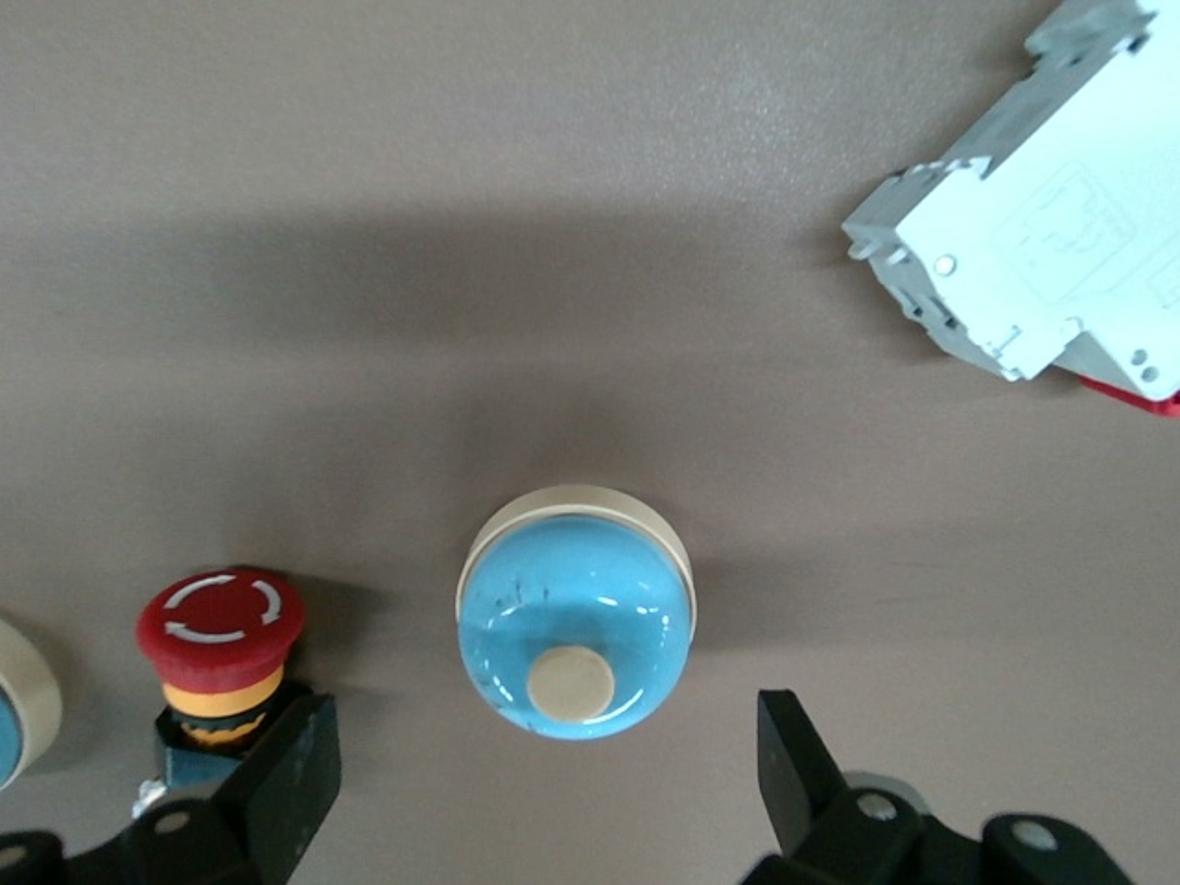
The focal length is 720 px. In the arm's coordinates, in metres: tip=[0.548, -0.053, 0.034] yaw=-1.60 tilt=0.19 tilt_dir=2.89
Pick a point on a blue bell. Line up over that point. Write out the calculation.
Blue bell: pixel (574, 613)
Going straight down, the gripper lands at: (547, 705)
Offset right in the picture ≈ 0.006 m
Offset up in the picture ≈ 0.020 m
Picture right, in the arm's axes = (cos(yaw), sin(yaw)) = (cos(-1.60), sin(-1.60)) = (-0.029, -1.000)
Picture up, in the arm's axes = (-sin(yaw), cos(yaw)) = (1.000, -0.029)
Move = offset right · picture right + offset up · picture up = 0.006 · (-0.029, -1.000) + 0.020 · (1.000, -0.029) = (0.020, -0.007) m
New position = tip + move = (0.548, -0.053) + (0.020, -0.007) = (0.568, -0.060) m
Distance to move = √(0.020² + (-0.007)²) = 0.021 m
Lined up already (within 0.02 m)? 0.021 ≥ 0.02, so no
